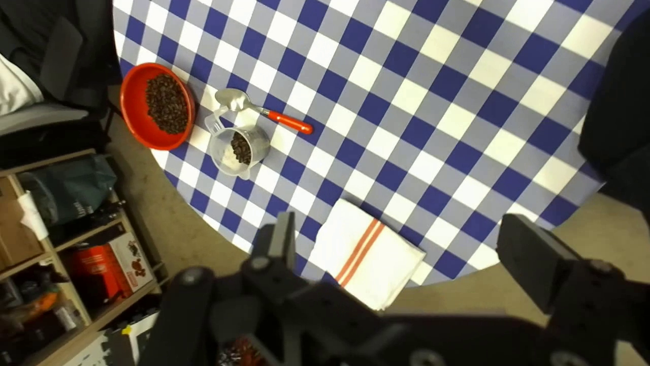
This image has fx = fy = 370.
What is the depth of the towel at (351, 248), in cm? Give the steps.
Real span ≈ 17.6 cm
Opposite edges: (321, 227), (405, 285)
Span in the image = √((405 - 321)² + (285 - 227)²) = 102 px
Depth = focal length × real span / span in the image = 370 × 17.6 / 102 = 63.8 cm
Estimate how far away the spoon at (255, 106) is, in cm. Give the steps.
Real span ≈ 18.2 cm
Opposite edges: (215, 93), (310, 125)
Span in the image = √((310 - 215)² + (125 - 93)²) = 100 px
Depth = focal length × real span / span in the image = 370 × 18.2 / 100 = 67.3 cm
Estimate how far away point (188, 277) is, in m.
0.104
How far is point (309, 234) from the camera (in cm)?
71.7
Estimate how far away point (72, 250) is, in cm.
152.0
